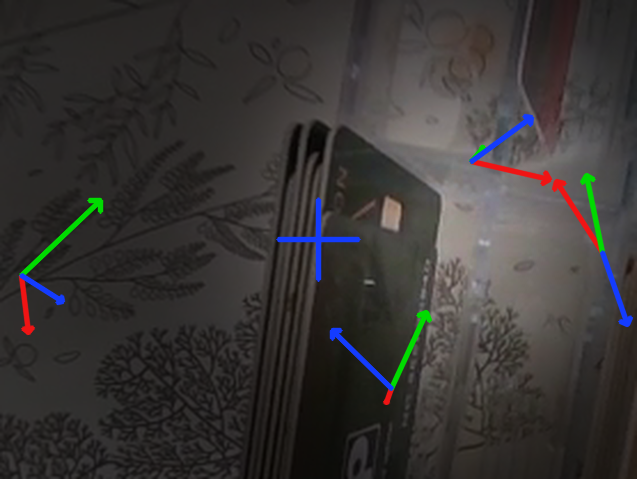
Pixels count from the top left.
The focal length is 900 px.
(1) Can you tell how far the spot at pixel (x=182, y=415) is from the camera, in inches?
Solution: The spot at pixel (x=182, y=415) sits about 8.6 inches away.
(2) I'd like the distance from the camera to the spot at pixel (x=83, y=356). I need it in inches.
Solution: It's roughly 8.6 inches from the lens.
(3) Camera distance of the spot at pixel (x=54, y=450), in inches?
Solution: 8.5 inches.
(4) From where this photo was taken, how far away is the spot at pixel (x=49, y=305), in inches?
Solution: Maybe 8.6 inches.
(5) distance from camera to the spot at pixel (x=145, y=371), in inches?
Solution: Depth: 8.6 inches.
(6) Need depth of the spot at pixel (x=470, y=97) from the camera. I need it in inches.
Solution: Roughly 8.7 inches from the viewpoint.
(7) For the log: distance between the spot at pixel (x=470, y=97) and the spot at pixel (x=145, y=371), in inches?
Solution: roughly 4.1 inches
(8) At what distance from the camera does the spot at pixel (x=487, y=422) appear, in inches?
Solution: It's roughly 8.5 inches from the lens.
